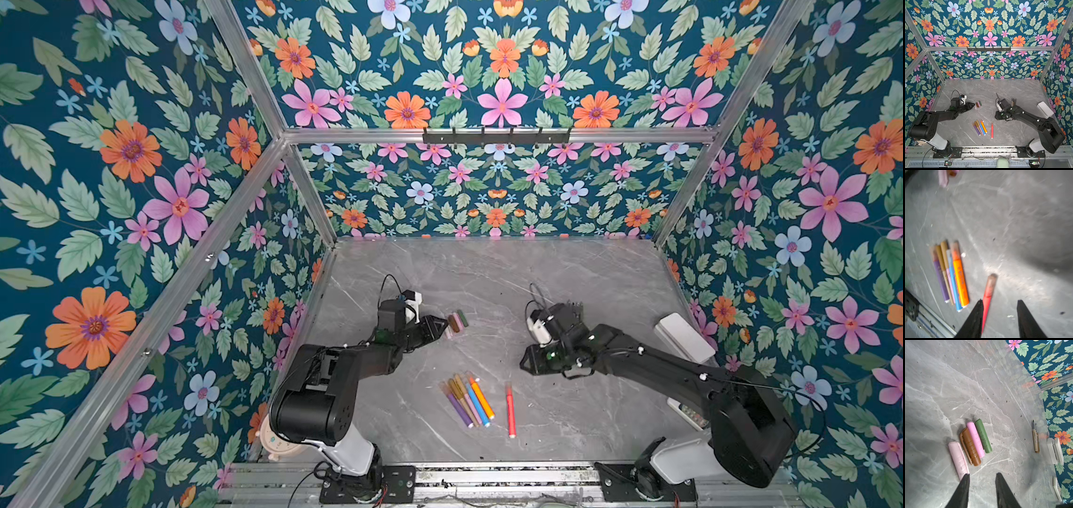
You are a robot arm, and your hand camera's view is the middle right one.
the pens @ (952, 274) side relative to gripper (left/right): Left
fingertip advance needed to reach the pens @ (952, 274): 102 mm
